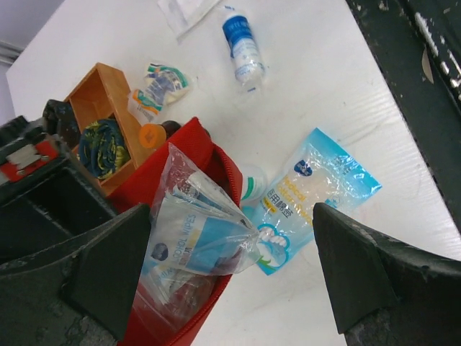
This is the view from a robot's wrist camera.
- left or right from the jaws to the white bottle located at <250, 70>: right
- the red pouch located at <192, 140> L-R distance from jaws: left by 2 cm
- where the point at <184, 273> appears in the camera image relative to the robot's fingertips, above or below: below
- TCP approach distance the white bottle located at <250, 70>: 22 cm
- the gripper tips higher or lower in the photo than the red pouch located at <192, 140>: lower
